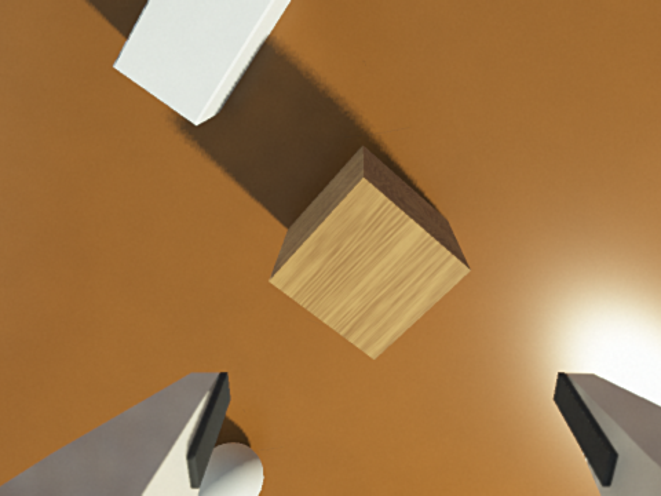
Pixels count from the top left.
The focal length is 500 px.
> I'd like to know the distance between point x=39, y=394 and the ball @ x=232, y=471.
12.7cm.
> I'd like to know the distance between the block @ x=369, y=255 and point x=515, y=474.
21.7cm.
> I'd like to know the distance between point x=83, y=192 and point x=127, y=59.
9.0cm.
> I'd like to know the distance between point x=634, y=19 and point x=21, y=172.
29.8cm.
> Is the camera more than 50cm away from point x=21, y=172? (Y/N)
N.
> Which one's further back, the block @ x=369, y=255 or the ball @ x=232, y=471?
The ball.
